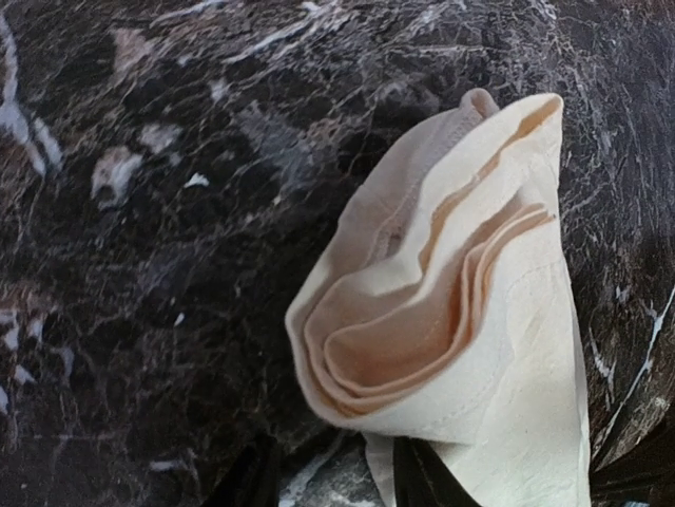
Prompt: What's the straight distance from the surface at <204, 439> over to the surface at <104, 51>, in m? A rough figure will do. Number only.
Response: 0.11

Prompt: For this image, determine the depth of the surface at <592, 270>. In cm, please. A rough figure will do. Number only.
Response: 13

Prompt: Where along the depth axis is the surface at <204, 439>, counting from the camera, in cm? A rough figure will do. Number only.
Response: 9

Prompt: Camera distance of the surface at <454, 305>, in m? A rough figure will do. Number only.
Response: 0.09

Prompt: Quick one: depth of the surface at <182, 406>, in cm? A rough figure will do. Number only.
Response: 9

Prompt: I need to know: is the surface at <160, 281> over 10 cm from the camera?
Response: no

